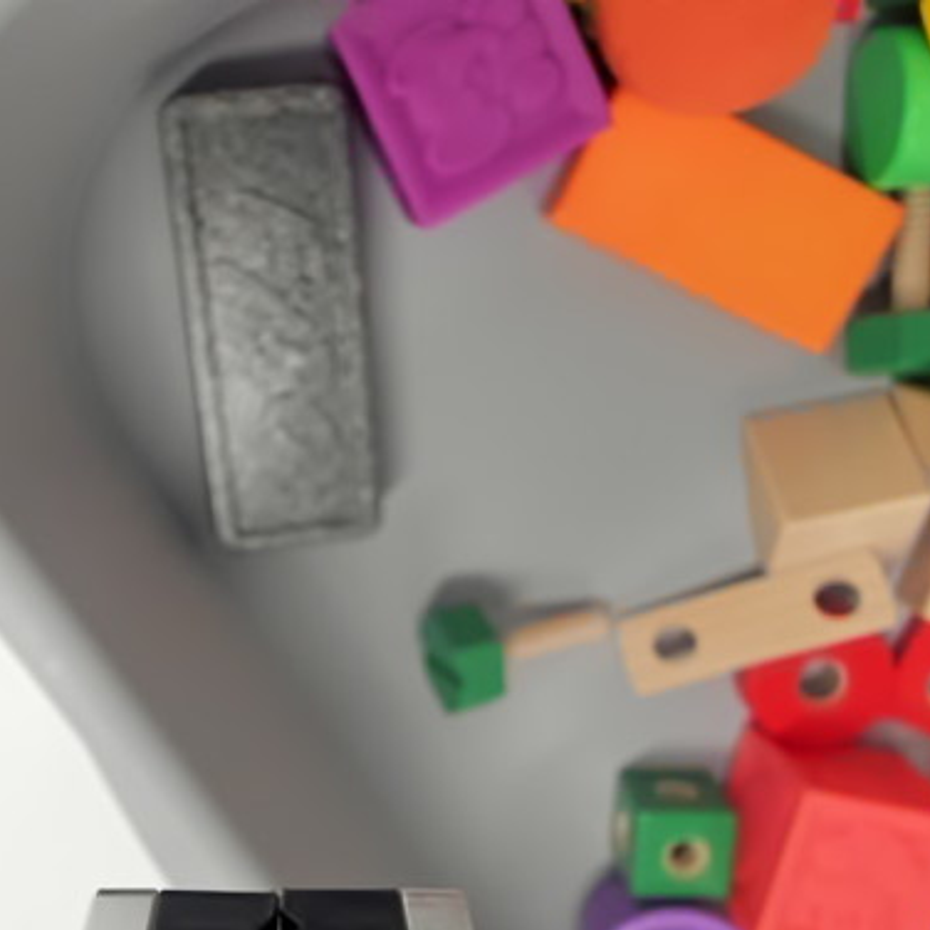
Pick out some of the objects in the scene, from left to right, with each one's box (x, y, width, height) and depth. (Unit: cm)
gray metal block: [163, 84, 215, 465]; 34.4 cm
purple square block: [331, 0, 277, 225]; 31.5 cm
green wooden cube: [420, 604, 87, 108]; 38.3 cm
orange rectangular block: [549, 92, 354, 259]; 35.4 cm
green wooden cube: [613, 767, 124, 133]; 40.1 cm
natural wooden block: [618, 549, 280, 146]; 39.4 cm
red cube: [737, 636, 158, 111]; 40.8 cm

